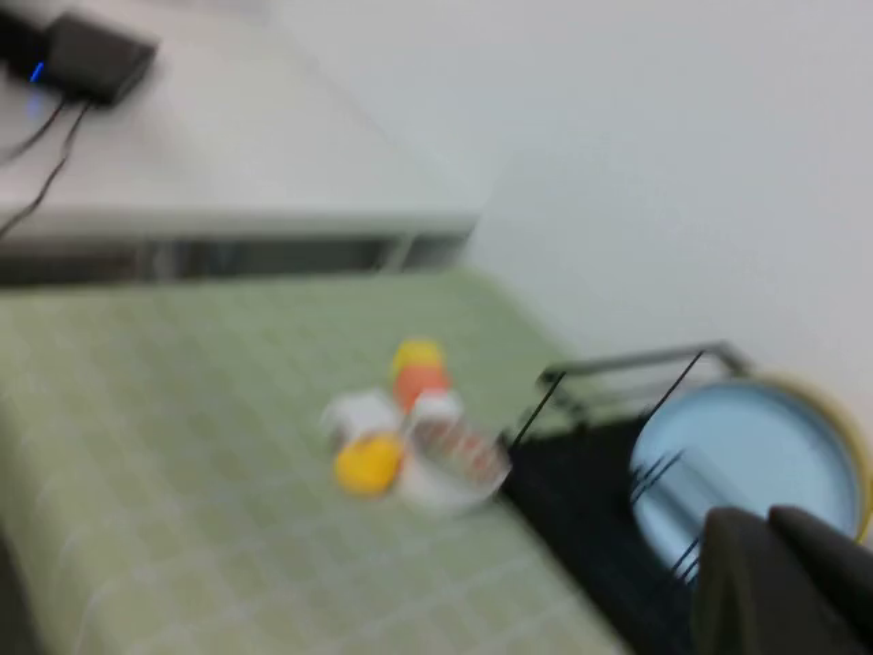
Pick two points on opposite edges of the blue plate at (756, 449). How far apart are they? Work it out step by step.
Physical size ≈ 14.9 cm
Opposite edges: (662, 479), (847, 451)
Size in pixels = √((847 − 662)² + (479 − 451)²) = 187 px
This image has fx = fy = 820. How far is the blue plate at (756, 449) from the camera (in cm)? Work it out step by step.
Distance = focal length × physical size / size in pixels = 820 × 14.9 / 187 = 65.3 cm
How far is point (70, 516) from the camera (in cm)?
51.0
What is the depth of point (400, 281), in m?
0.850
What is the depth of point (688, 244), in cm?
87.5
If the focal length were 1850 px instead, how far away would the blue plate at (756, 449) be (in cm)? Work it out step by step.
Distance = focal length × physical size / size in pixels = 1850 × 14.9 / 187 = 147.4 cm
